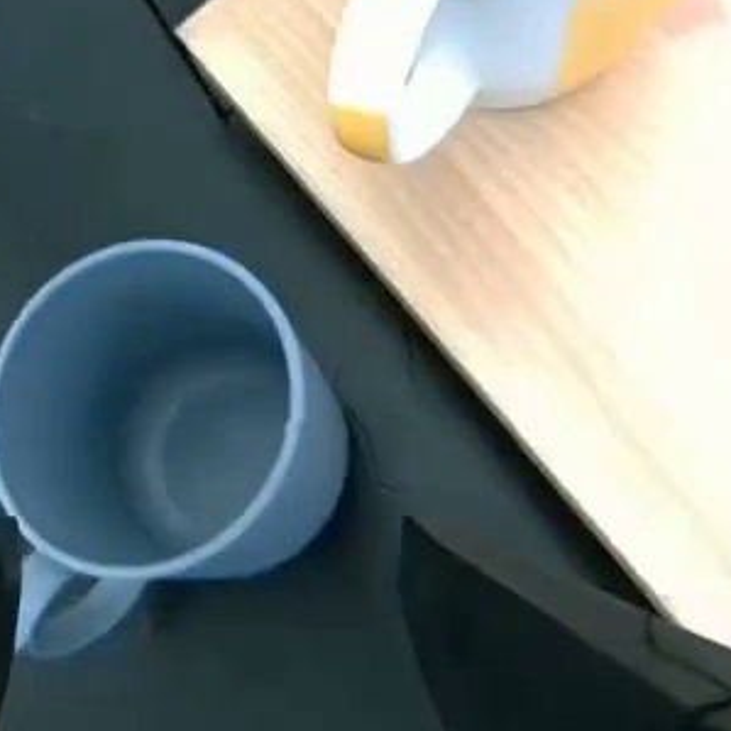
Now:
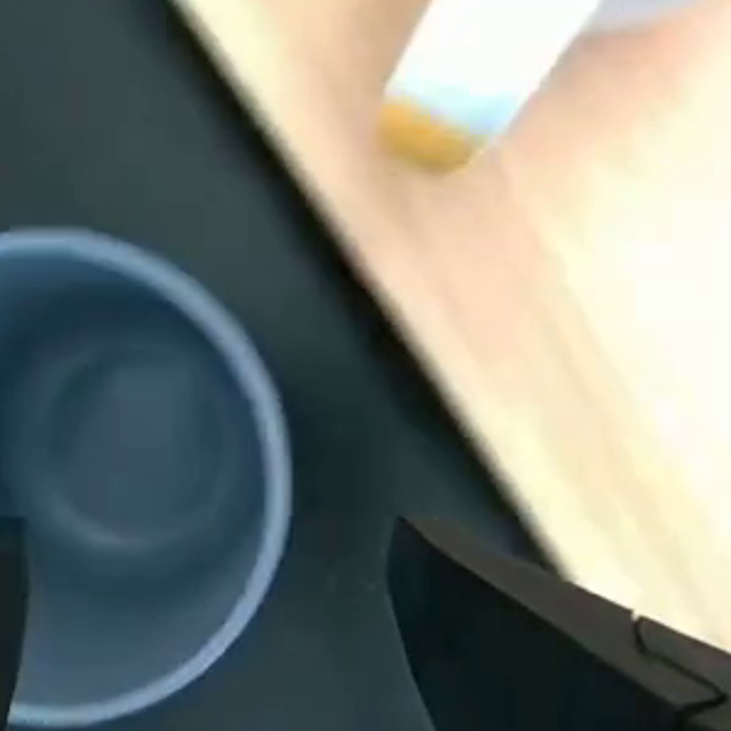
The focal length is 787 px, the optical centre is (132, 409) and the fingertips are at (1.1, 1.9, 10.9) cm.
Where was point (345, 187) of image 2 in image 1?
[365, 214]
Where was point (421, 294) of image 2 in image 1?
[425, 281]
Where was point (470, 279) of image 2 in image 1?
[467, 273]
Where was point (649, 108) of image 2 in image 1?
[599, 149]
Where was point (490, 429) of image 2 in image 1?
[498, 392]
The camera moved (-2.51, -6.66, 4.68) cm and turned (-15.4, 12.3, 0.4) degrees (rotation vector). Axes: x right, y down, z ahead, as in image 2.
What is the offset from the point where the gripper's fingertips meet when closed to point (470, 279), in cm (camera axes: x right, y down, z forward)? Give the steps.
In image 1: (467, 273)
Lens distortion: small
Without the rotation = (467, 273) rotated by (15.4, -12.3, -0.4) degrees = (298, 54)
Parallax in y = 54 - 279 = -225 px
Pixels from centre = 54 - 409 = -355 px
Depth = (focal length * move down - pixels from centre * move ahead) / parallax = (787 * (-6.66) - (-355) * 4.68) / (-225) = (-5241.42 - (-1661.4)) / (-225) = -3580.02 / (-225) = 15.9 cm
Right of the camera = (x - centre x) * depth / focal length = (470 - 132) * 15.9 / 787 = 6.8 cm
Down from the camera = (y - centre y) * depth / focal length = (279 - 409) * 15.9 / 787 = -2.6 cm
Offset = (right, down, depth) - fingertips = (6.8, -2.6, 15.9) - (1.1, 1.9, 10.9) = (5.7, -4.5, 5.0) cm
Between the fingers? no
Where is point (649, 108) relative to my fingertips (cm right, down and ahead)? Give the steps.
In image 1: (599, 149)
Lens distortion: small
Without the rotation = (599, 149) rotated by (15.4, -12.3, -0.4) degrees = (434, -75)
Parallax in x = 434 - 649 = -215 px
Pixels from centre = 434 - 132 = 302 px
Depth = (focal length * move right - pixels from centre * move ahead) / parallax = (787 * (-2.51) - 302 * 4.68) / (-215) = (-1975.37 - 1413.36) / (-215) = -3388.73 / (-215) = 15.8 cm
Right of the camera = (x - centre x) * depth / focal length = (649 - 132) * 15.8 / 787 = 10.4 cm
Down from the camera = (y - centre y) * depth / focal length = (108 - 409) * 15.8 / 787 = -6.0 cm
Offset = (right, down, depth) - fingertips = (10.4, -6.0, 15.8) - (1.1, 1.9, 10.9) = (9.3, -7.9, 4.9) cm
Between the fingers? no
